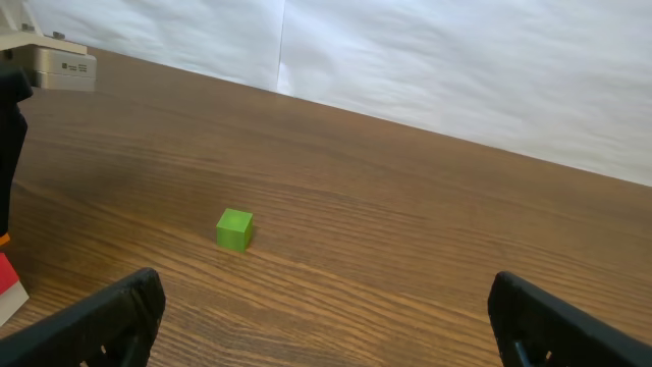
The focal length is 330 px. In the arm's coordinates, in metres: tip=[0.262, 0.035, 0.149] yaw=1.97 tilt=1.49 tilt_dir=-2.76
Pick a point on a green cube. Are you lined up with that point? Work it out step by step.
Green cube: at (234, 228)
Spot straight below the gripper: below the image
Gap right in the image ≈ -0.065 m
Gap up in the image ≈ 0.167 m
Image right, in the arm's axes = (cos(yaw), sin(yaw)) = (cos(1.97), sin(1.97)) = (-0.389, 0.921)
Image up, in the arm's axes = (-sin(yaw), cos(yaw)) = (-0.921, -0.389)
Move = gap right * image right + gap up * image up = -0.065 * (-0.389, 0.921) + 0.167 * (-0.921, -0.389) = (-0.129, -0.125) m
Target = tip + move = (0.262, 0.035) + (-0.129, -0.125) = (0.133, -0.090) m
Distance to move = sqrt((-0.129)^2 + (-0.125)^2) = 0.180 m
Lined up (within 0.02 m)? 0.180 >= 0.02, so no
